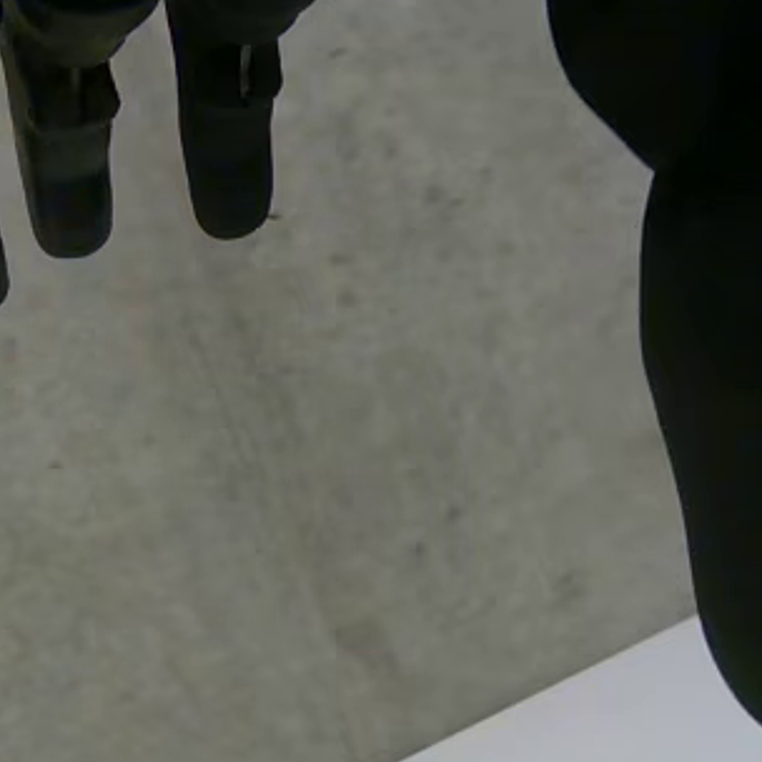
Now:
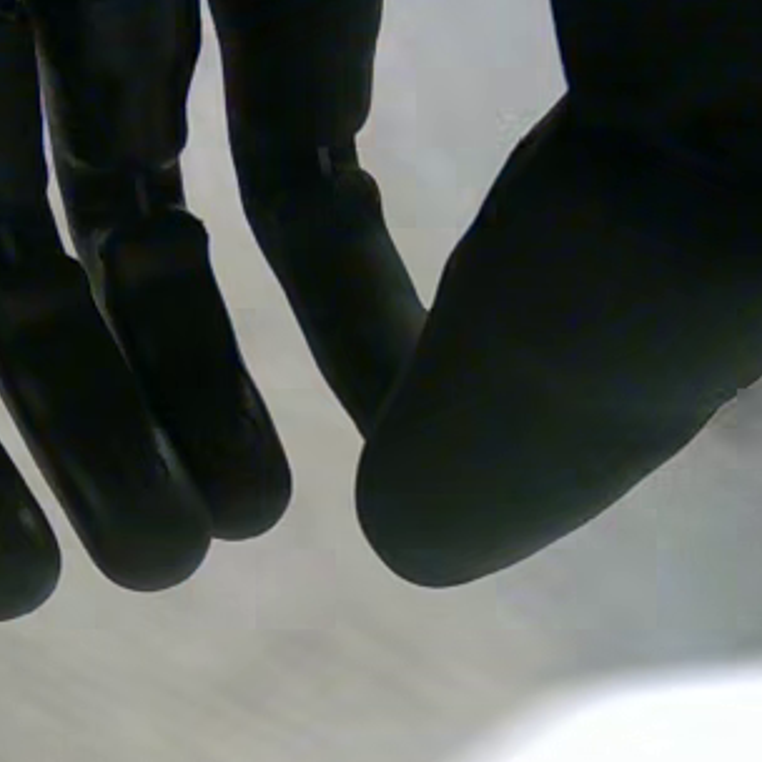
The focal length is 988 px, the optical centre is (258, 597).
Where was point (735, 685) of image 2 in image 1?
out of view
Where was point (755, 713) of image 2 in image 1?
out of view
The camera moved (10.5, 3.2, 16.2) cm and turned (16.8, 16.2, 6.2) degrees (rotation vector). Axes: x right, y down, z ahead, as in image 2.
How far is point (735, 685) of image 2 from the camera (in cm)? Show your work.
Same point in image 1: out of view, so can't triangulate
Estimated depth ≈ 77.3 cm
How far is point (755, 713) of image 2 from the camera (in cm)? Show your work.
Same point in image 1: out of view, so can't triangulate
Estimated depth ≈ 70.1 cm
